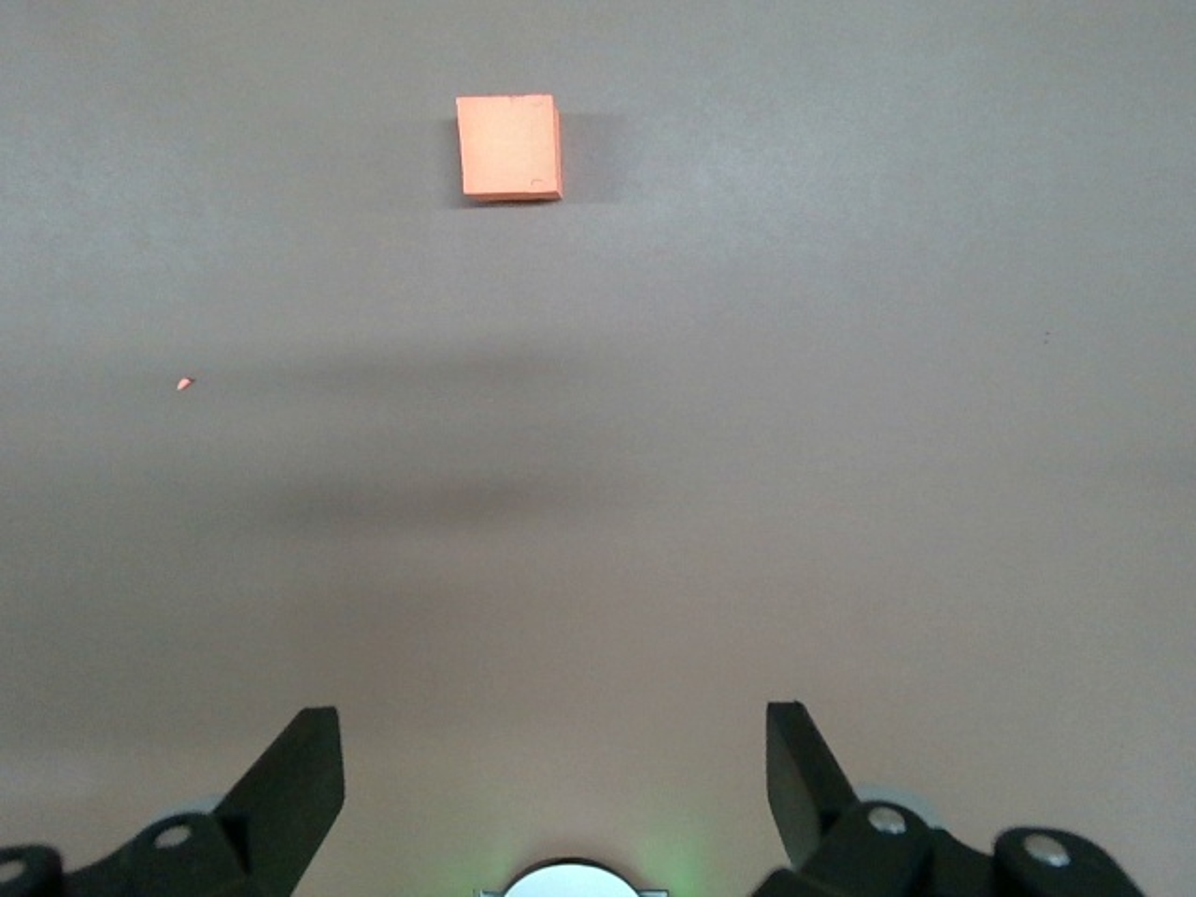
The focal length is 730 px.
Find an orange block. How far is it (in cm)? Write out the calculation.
Location: (509, 131)
Edges: (506, 96), (512, 199)
Span in the image = sqrt((512 - 506)**2 + (199 - 96)**2) = 103 px
Actual span ~ 6.4 cm
Distance from the camera = focal length * actual span / span in the image = 730 * 6.4 / 103 = 45.4 cm
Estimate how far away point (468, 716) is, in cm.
65.2
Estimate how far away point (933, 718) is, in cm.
64.8
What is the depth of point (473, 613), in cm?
62.4
